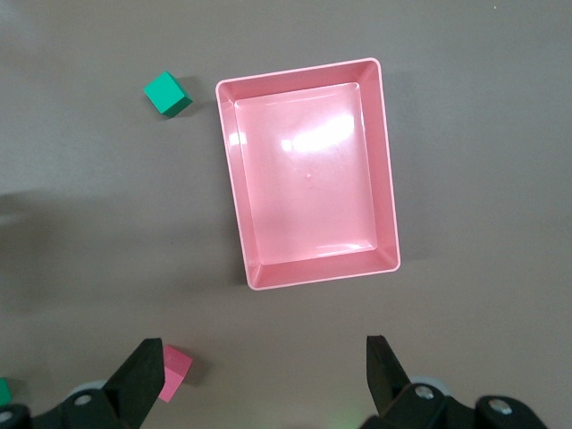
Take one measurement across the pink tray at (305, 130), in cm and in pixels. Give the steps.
Actual size ≈ 32.1 cm
Edges: (296, 69), (326, 279)
Size in the image = √((326 − 296)² + (279 − 69)²) = 212 px
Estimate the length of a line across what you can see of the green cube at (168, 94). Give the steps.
Actual size ≈ 5.3 cm
Edges: (154, 106), (180, 85)
Size in the image = √((180 − 154)² + (106 − 85)²) = 33 px
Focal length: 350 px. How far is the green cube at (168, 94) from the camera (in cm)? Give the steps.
Distance from the camera = focal length × actual size / size in the image = 350 × 5.3 / 33 = 56.2 cm
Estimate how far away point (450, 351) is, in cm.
66.0
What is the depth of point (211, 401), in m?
0.681
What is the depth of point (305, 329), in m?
0.656
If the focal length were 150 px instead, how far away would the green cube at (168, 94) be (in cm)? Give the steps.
Distance from the camera = focal length × actual size / size in the image = 150 × 5.3 / 33 = 24.1 cm
